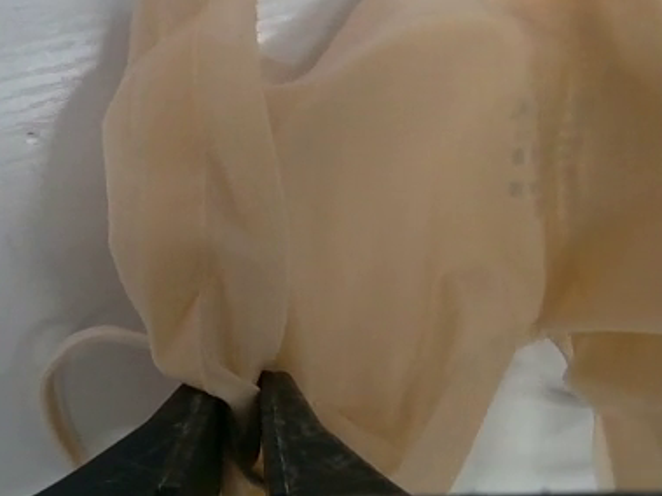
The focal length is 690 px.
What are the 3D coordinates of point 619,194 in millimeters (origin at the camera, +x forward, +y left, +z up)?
(171, -69, 12)

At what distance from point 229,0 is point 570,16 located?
0.09 metres

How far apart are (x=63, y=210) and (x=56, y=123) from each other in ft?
0.06

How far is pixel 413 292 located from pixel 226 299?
2.03 inches

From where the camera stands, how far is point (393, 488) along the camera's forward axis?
0.08 metres

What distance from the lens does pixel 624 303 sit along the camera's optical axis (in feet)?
0.56

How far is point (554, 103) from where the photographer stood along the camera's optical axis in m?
0.17

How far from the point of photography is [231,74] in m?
0.12

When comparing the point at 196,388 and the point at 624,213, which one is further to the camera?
the point at 624,213

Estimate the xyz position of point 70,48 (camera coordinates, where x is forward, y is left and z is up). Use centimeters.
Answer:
(14.0, 5.4, 4.1)

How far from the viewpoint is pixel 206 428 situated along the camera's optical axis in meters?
0.11

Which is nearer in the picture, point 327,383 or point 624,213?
point 327,383

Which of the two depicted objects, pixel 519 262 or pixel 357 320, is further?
pixel 519 262

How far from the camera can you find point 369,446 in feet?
0.50

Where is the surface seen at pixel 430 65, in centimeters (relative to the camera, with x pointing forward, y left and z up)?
(15.4, -2.1, 3.9)

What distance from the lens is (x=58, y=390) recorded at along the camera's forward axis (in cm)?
14.7

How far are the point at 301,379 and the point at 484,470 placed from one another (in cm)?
10.7

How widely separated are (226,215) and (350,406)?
0.06 m

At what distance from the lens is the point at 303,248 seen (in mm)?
142

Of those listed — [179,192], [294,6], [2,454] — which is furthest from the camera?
[294,6]

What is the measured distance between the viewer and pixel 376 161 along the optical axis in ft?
0.49

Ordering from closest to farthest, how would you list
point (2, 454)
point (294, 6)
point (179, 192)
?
point (179, 192) → point (2, 454) → point (294, 6)
